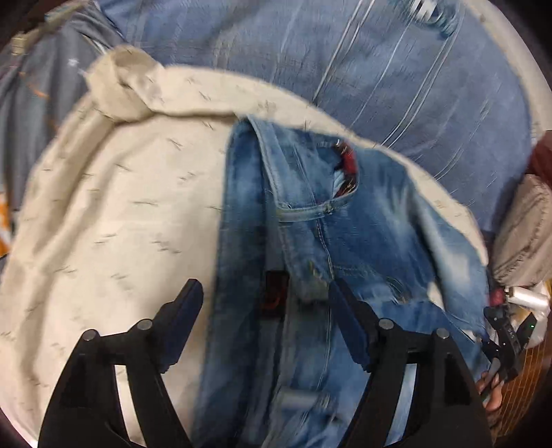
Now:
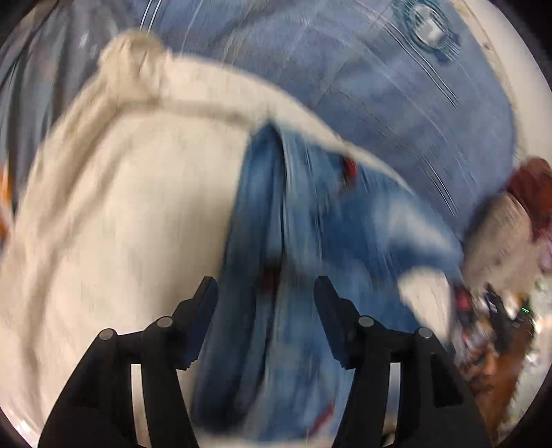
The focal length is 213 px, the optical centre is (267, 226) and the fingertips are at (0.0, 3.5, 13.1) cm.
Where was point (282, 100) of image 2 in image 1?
[281, 96]
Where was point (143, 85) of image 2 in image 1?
[132, 96]
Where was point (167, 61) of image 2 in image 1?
[156, 70]
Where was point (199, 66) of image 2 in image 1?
[190, 71]
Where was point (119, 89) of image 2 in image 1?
[108, 104]
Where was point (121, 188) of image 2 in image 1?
[114, 202]
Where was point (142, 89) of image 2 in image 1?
[131, 101]
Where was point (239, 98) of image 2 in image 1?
[234, 99]
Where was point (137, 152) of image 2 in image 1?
[129, 164]
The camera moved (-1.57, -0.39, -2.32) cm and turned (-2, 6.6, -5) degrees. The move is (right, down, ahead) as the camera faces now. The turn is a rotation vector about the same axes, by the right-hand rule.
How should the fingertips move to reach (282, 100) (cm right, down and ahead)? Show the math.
In image 1: (281, 96)
Lens distortion: too large to triangulate
Estimated depth ~ 25.1 cm
Right of the camera ~ 2.1 cm
Down from the camera ~ -17.0 cm
From the fingertips = (right, down, depth) - fingertips = (2.1, -17.0, 25.1) - (0.0, 3.5, 13.1) = (2.1, -20.5, 12.0) cm
Would closing now pinch that exact spot? no
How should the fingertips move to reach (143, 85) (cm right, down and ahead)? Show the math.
In image 1: (132, 96)
Lens distortion: too large to triangulate
Estimated depth ~ 17.0 cm
Right of the camera ~ -13.9 cm
Down from the camera ~ -15.9 cm
From the fingertips = (right, down, depth) - fingertips = (-13.9, -15.9, 17.0) - (0.0, 3.5, 13.1) = (-13.9, -19.4, 3.9) cm
Would closing now pinch that exact spot? no
